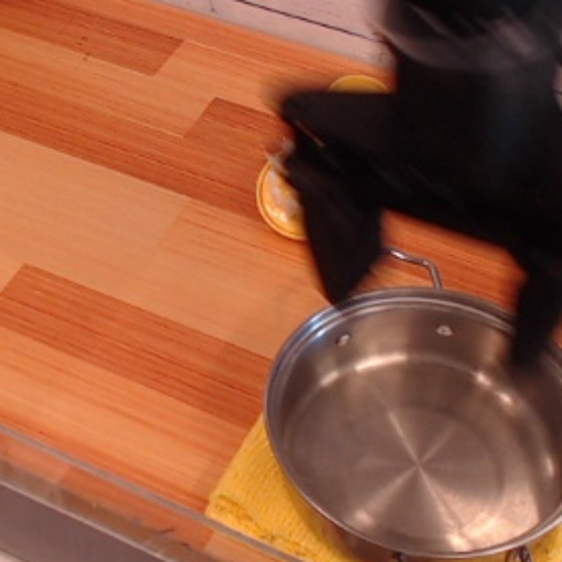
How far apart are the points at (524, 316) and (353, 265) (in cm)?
5.5
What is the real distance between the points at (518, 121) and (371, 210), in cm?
6.2
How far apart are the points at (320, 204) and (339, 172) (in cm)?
1.0
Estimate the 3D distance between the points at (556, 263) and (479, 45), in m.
0.06
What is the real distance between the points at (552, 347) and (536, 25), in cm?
9.3
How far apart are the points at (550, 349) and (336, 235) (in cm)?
6.2
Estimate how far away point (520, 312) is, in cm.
31.2
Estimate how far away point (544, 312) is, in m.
0.31
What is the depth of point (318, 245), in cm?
34.0
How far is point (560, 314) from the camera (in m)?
0.30
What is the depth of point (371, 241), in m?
0.36
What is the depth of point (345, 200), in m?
0.33
